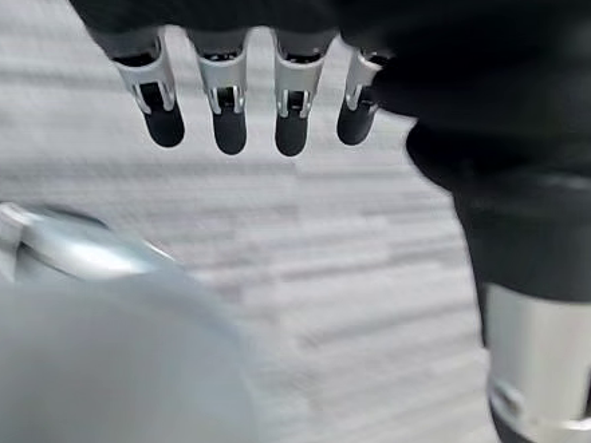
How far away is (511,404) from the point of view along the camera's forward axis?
0.081m

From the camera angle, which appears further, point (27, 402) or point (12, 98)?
point (12, 98)

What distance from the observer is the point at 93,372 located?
0.595 feet

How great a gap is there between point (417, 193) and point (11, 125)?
0.690 m

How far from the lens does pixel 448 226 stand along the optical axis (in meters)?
0.899

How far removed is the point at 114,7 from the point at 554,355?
0.334 feet

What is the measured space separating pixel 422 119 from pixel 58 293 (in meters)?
0.184

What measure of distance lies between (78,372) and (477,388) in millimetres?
995

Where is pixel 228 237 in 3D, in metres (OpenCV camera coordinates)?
(-0.109, 0.026, 0.675)

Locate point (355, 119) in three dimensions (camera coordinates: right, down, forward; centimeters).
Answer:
(2.5, -4.3, 17.9)

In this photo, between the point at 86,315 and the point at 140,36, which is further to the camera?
the point at 86,315

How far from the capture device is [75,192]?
570 mm

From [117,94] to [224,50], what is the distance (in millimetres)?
518

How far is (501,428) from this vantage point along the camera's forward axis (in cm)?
9.1

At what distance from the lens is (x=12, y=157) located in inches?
21.10

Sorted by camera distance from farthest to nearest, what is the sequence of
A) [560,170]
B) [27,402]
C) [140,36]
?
[27,402]
[140,36]
[560,170]

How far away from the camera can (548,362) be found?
69 mm

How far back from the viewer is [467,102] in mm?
55

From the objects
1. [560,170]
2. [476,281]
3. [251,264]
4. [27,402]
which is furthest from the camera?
[251,264]

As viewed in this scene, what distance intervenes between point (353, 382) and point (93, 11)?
32.09 inches

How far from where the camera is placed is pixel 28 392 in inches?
6.64

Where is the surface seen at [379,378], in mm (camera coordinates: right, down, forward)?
(170, 317, 833)

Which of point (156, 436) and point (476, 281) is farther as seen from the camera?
point (156, 436)
